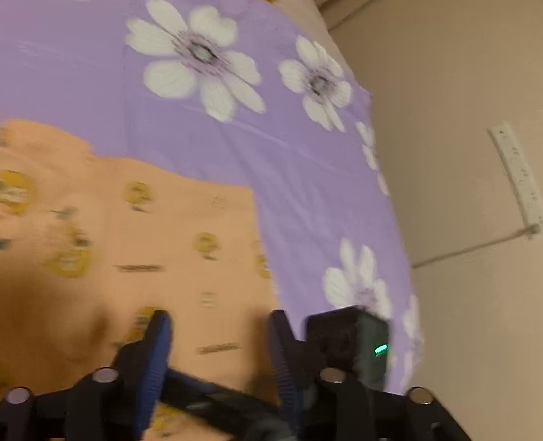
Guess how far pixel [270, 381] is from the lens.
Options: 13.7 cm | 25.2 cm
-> 25.2 cm
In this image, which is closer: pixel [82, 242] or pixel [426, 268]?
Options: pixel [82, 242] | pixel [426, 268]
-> pixel [82, 242]
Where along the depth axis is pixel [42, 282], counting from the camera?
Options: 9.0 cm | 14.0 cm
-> 14.0 cm
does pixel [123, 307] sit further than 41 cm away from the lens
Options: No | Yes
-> No
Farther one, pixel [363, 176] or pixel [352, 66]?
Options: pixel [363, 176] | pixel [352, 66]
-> pixel [352, 66]
